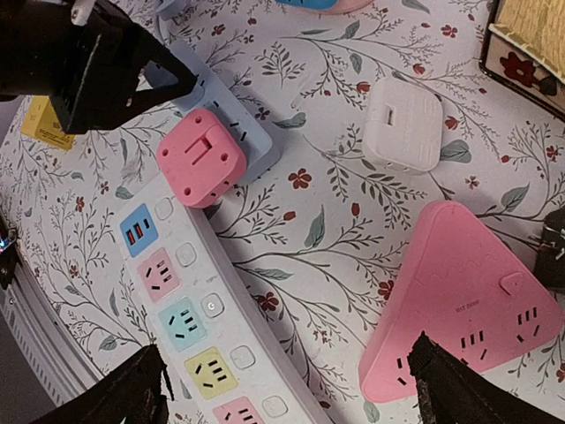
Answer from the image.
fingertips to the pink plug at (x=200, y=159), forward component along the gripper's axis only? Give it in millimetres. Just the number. 135
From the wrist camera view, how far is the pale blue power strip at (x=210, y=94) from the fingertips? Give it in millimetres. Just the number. 211
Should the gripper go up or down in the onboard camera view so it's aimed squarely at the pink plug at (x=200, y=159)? up
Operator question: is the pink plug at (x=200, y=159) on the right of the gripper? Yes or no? No.
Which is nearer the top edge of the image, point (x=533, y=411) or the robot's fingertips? The robot's fingertips.
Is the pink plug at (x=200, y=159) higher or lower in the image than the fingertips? Higher.
